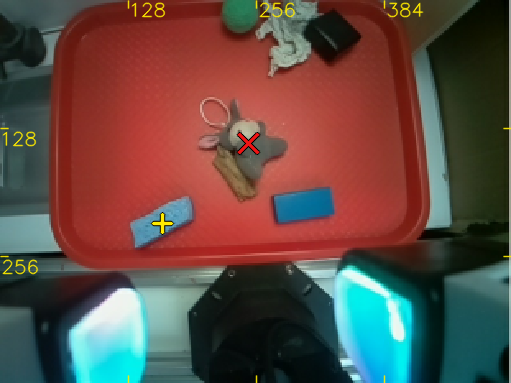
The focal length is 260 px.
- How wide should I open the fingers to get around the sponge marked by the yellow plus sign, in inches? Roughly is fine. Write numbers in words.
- One inch
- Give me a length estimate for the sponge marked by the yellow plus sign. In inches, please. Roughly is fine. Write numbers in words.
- Three inches
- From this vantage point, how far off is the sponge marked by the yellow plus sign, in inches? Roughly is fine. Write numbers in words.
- Eleven inches
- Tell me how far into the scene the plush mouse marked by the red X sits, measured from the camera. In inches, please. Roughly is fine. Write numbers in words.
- Ten inches
